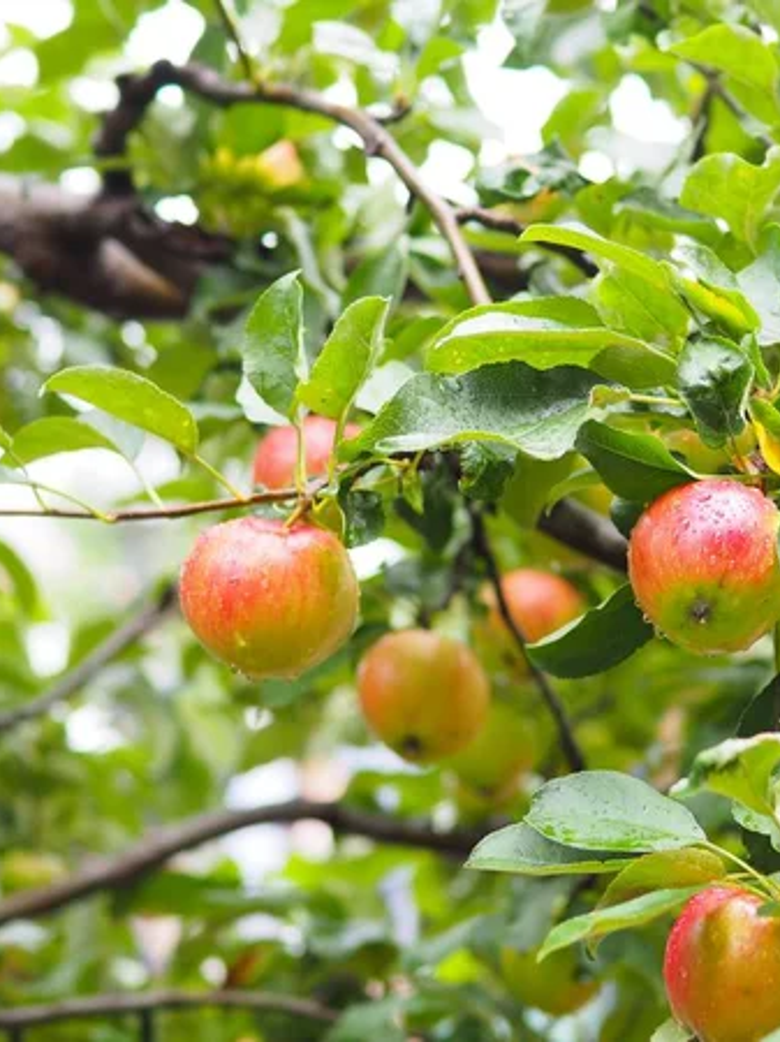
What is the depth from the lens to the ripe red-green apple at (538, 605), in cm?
113.3
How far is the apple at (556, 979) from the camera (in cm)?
116.6
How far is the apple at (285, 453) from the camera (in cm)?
86.4
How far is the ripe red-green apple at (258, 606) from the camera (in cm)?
69.6
